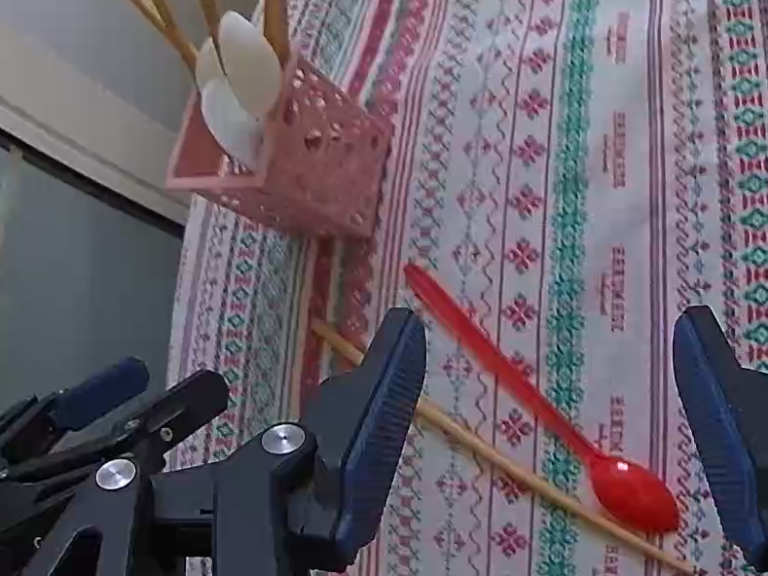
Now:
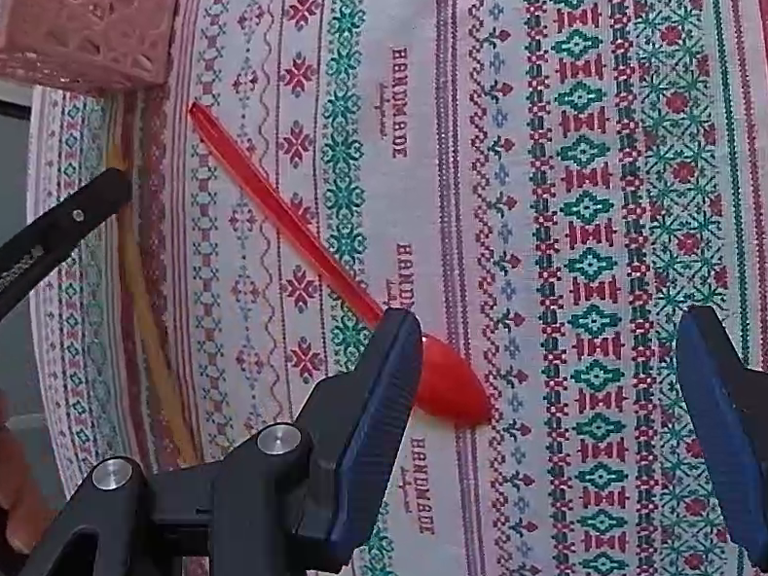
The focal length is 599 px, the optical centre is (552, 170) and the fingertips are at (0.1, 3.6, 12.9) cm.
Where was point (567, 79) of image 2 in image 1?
[752, 282]
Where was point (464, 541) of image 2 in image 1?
out of view
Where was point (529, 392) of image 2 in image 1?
[710, 506]
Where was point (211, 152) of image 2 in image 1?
[427, 308]
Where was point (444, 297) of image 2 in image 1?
[650, 437]
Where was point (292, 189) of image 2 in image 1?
[514, 348]
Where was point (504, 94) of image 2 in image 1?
[705, 290]
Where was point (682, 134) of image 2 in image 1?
out of view
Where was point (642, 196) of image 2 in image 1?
out of view
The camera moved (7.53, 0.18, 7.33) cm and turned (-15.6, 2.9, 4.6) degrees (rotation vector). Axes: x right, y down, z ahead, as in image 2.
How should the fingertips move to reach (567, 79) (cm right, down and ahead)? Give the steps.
Match in image 1: (752, 282)
Lens distortion: too large to triangulate
Depth: about 19.9 cm
Right of the camera = (x - centre x) * depth / focal length = (567 - 552) * 19.9 / 599 = 0.5 cm
Down from the camera = (y - centre y) * depth / focal length = (79 - 170) * 19.9 / 599 = -3.0 cm
Offset = (right, down, depth) - fingertips = (0.5, -3.0, 19.9) - (0.1, 3.6, 12.9) = (0.4, -6.6, 7.0) cm
Between the fingers? no
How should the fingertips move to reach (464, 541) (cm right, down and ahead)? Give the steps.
Match in image 1: out of view, so can't triangulate
Depth: about 19.2 cm
Right of the camera: about -3.3 cm
Down from the camera: about 14.0 cm
Offset = (right, down, depth) - fingertips = (-3.3, 14.0, 19.2) - (0.1, 3.6, 12.9) = (-3.4, 10.4, 6.3) cm
Between the fingers? no
